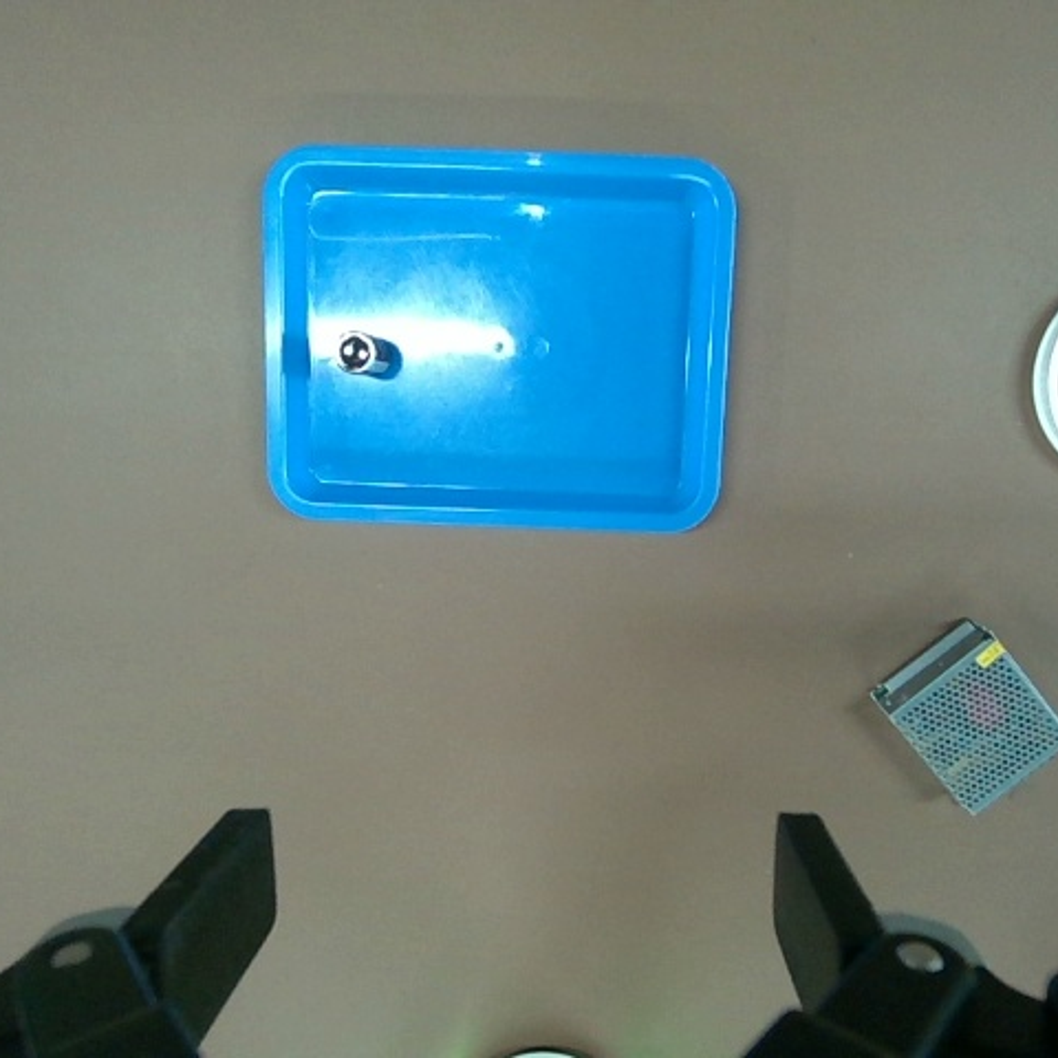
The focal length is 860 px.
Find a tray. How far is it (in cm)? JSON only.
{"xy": [543, 296], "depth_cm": 63.6}
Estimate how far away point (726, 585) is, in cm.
67.1
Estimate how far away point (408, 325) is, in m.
0.640
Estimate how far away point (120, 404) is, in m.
0.649
